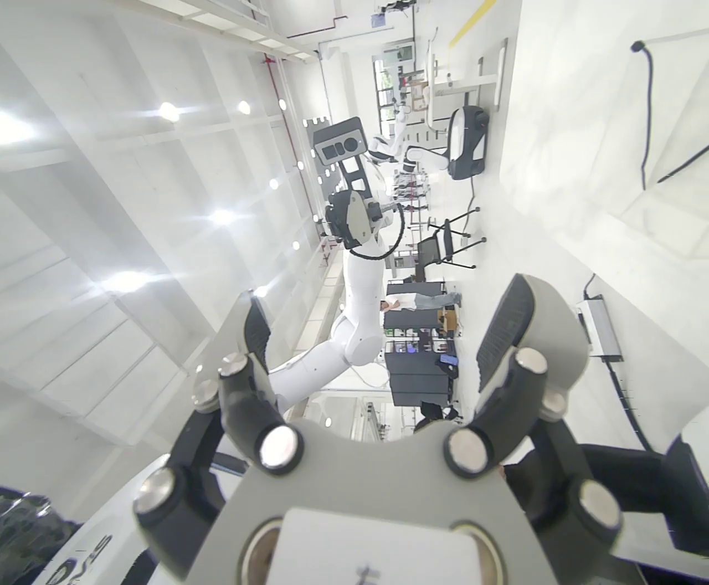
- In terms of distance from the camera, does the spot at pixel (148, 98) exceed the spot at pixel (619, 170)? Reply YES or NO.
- YES
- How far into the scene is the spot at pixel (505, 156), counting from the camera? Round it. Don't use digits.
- forty-three centimetres
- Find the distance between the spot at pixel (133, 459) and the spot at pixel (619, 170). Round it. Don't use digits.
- five hundred sixty-one centimetres
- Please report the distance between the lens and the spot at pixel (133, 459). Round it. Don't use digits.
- three hundred forty-nine centimetres
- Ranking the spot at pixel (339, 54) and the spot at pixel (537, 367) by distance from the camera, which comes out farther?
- the spot at pixel (339, 54)
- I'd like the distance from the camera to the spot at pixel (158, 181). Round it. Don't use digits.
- three hundred ninety centimetres
